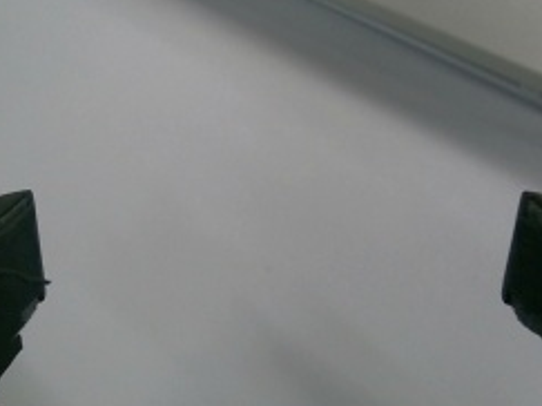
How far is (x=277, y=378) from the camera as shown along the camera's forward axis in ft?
0.536

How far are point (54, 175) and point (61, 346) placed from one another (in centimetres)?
7.6

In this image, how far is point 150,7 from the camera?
10.47 inches

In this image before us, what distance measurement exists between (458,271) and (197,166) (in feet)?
0.363

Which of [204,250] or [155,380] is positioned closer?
[155,380]

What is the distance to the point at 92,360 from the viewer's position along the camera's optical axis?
0.165m

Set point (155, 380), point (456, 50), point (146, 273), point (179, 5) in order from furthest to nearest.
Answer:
point (179, 5)
point (456, 50)
point (146, 273)
point (155, 380)

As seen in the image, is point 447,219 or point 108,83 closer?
point 447,219

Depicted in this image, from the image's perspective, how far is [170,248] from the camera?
187 millimetres

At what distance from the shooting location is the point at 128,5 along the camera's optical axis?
0.268m

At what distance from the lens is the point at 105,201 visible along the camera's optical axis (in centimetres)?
19.8

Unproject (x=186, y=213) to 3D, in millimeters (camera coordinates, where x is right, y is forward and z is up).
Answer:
(-35, 196, -4)

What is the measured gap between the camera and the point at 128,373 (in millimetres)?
163

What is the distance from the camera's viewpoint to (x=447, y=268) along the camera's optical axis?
185 millimetres

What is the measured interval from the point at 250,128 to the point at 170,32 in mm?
82

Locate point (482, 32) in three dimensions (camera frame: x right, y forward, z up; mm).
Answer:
(97, 229, 79)

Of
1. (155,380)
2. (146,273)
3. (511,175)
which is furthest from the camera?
(511,175)

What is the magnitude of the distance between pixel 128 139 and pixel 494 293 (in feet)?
0.524

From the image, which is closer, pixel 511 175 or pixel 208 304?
pixel 208 304

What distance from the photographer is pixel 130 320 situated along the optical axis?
0.172 m

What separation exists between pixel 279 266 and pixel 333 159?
2.18 inches

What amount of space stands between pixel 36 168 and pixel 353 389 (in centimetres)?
15.7

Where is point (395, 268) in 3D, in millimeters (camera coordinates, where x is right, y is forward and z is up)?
(45, 184, -24)
